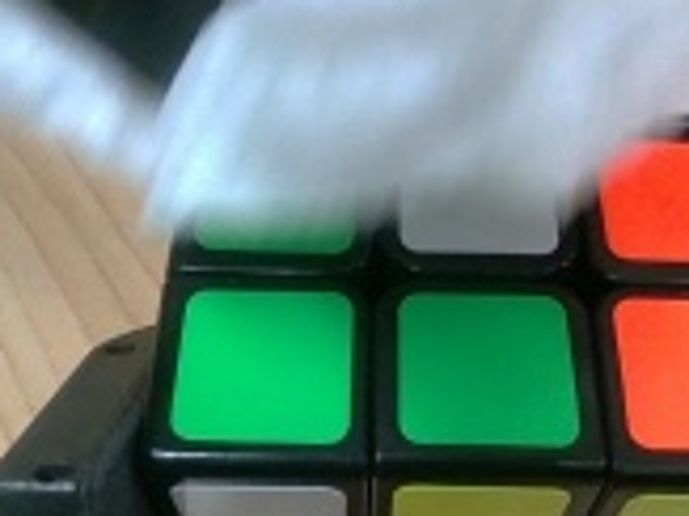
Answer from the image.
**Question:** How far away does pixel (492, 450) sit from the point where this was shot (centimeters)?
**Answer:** 6.4 centimeters

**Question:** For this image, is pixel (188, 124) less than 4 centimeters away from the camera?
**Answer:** No

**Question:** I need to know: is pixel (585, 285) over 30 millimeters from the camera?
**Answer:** Yes

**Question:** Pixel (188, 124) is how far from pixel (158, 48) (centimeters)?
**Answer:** 0.6 centimeters

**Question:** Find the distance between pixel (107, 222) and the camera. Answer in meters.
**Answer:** 0.184 meters

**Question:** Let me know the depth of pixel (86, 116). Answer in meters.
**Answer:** 0.073 meters

